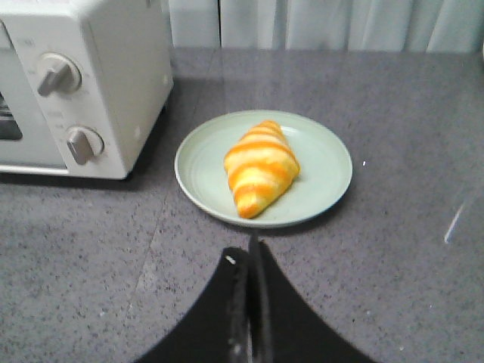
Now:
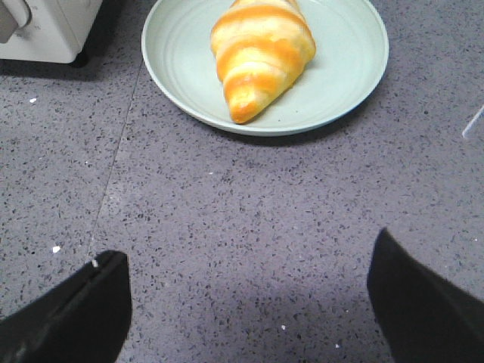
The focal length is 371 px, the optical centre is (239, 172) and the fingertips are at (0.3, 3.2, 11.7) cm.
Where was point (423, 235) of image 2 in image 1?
[388, 303]
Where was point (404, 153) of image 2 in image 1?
[371, 242]
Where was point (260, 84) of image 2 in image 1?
[260, 191]
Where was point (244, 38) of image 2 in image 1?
[248, 161]
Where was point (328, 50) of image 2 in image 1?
[309, 169]
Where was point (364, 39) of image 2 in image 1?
[335, 162]
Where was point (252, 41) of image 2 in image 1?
[254, 163]
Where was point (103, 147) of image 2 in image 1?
[141, 237]
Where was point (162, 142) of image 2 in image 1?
[186, 234]
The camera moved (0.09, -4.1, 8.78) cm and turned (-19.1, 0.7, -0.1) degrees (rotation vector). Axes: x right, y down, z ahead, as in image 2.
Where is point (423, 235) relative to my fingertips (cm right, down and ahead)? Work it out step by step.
Match in image 1: (388, 303)
Lens distortion: small
With the camera's turn undone = (388, 303) rotated by (19.1, -0.7, 0.1) degrees = (374, 174)
Parallax in y = 174 - 235 = -61 px
Pixels from centre = 174 - 172 = 2 px
Depth = (focal length · move down - pixels from centre · move ahead) / parallax = (371 · (-4.1) - 2 · 8.78) / (-61) = (-1521.1 - 17.56) / (-61) = -1538.66 / (-61) = 25.2 cm
Right of the camera ≈ 12.3 cm
Down from the camera ≈ 4.2 cm
From the fingertips = (right, down, depth) - fingertips = (12.3, 4.2, 25.2) - (0.3, 3.2, 11.7) = (12.0, 1.0, 13.5) cm
Would the fingertips close on that exact spot? no
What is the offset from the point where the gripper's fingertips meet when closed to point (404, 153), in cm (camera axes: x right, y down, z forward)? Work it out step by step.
Match in image 1: (371, 242)
Lens distortion: small
With the camera's turn undone = (371, 242) rotated by (19.1, -0.7, 0.1) degrees = (365, 117)
Parallax in x = 365 - 404 = -39 px
Pixels from centre = 365 - 239 = 126 px
Depth = (focal length · move right - pixels from centre · move ahead) / parallax = (371 · 0.09 - 126 · 8.78) / (-39) = (33.39 - 1106.28) / (-39) = -1072.89 / (-39) = 27.5 cm
Right of the camera = (x - centre x) · depth / focal length = (404 - 239) · 27.5 / 371 = 12.2 cm
Down from the camera = (y - centre y) · depth / focal length = (153 - 172) · 27.5 / 371 = -1.4 cm
From the fingertips = (right, down, depth) - fingertips = (12.2, -1.4, 27.5) - (0.3, 3.2, 11.7) = (11.9, -4.6, 15.8) cm
Would the fingertips close on that exact spot? no
